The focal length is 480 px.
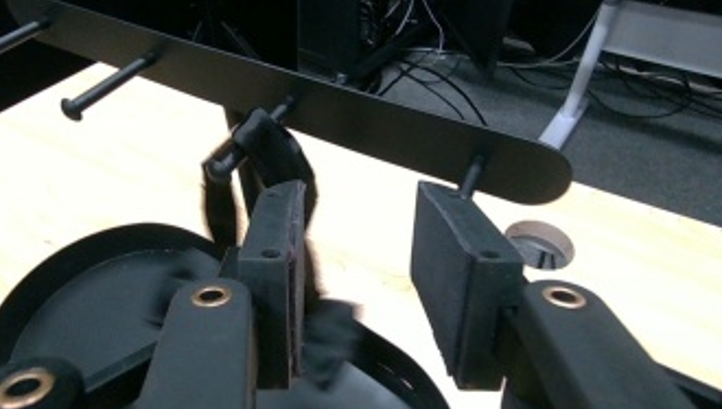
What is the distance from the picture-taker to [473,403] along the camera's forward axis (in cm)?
27.5

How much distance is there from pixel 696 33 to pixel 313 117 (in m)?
1.506

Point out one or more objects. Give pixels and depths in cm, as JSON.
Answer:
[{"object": "small grey disc", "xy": [539, 241], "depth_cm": 36.8}, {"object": "strap", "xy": [268, 149], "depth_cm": 15.0}]

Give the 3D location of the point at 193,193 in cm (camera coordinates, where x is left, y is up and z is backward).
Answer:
(14.5, 1.0, -40.0)

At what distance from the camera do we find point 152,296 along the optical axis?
0.319 meters

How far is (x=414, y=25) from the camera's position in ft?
5.973

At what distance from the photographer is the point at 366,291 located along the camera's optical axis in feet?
1.078

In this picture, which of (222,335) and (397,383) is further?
(397,383)

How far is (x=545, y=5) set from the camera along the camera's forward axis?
1.755 m

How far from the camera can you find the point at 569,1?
168.7 centimetres

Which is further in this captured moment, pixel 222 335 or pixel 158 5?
pixel 158 5

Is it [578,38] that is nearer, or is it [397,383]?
[397,383]

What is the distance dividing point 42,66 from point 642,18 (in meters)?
1.481

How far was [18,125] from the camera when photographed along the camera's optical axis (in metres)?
0.471

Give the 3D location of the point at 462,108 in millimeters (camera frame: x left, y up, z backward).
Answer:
(-342, 329, -1657)

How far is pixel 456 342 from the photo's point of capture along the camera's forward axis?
81 mm

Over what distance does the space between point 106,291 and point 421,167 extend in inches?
10.51

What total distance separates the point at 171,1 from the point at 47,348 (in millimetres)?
1224
